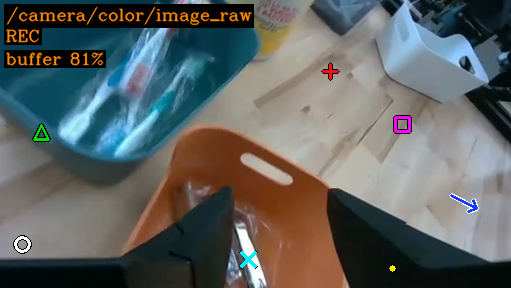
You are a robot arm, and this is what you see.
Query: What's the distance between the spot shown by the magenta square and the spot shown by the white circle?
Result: Approx. 0.460 m.
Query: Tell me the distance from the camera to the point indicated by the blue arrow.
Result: Approx. 0.421 m.
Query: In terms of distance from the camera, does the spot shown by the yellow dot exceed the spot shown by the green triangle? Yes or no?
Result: No.
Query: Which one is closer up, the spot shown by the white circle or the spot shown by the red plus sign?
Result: The spot shown by the white circle.
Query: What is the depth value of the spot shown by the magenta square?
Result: Approx. 0.430 m.
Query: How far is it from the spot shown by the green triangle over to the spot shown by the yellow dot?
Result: Approx. 0.192 m.
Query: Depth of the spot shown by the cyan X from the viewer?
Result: Approx. 0.240 m.
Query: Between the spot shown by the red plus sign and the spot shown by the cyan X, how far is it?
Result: Approx. 0.286 m.
